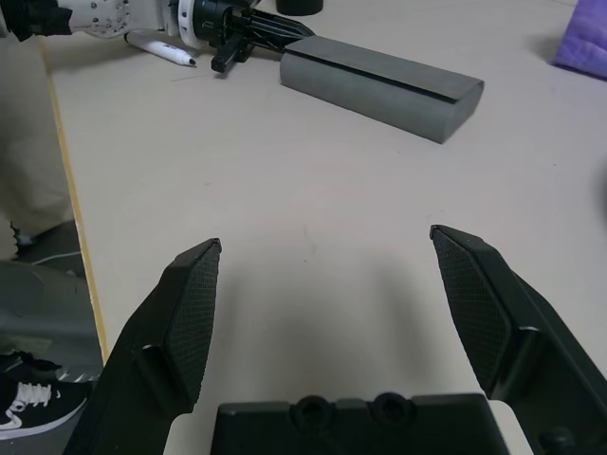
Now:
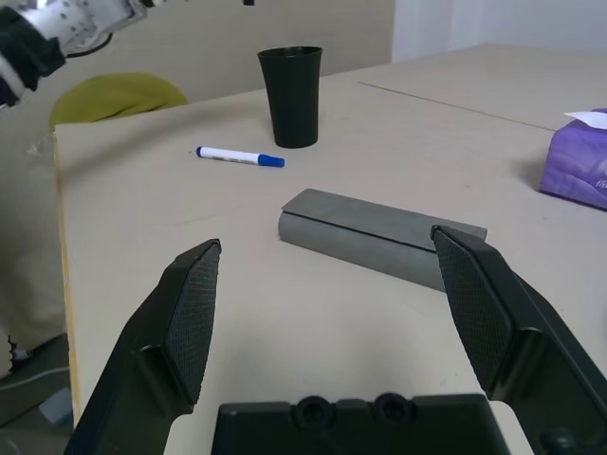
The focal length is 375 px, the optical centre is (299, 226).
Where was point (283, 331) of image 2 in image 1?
[278, 167]
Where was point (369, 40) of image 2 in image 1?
out of view
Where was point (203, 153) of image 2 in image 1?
hidden
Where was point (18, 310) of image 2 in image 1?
[17, 197]
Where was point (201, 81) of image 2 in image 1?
out of view
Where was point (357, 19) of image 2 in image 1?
out of view
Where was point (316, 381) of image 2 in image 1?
[308, 207]
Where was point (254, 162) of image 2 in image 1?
hidden
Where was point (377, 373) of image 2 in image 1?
[368, 204]
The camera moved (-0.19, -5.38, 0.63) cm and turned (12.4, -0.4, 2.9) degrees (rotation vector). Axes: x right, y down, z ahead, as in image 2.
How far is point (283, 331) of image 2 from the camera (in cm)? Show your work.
In image 1: (278, 167)
Lens distortion: small
Corrected for the turn = (278, 167) rotated by (-12.4, 0.4, -2.9) degrees = (280, 250)
Parallax in y = 250 - 331 = -81 px
Pixels from centre = 250 - 226 = 24 px
Depth = (focal length * move down - pixels from centre * move ahead) / parallax = (375 * (-5.38) - 24 * 0.63) / (-81) = (-2017.5 - 15.12) / (-81) = -2032.62 / (-81) = 25.1 cm
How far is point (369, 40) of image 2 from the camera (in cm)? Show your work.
In image 1: out of view, so can't triangulate
Estimated depth ~ 140.3 cm
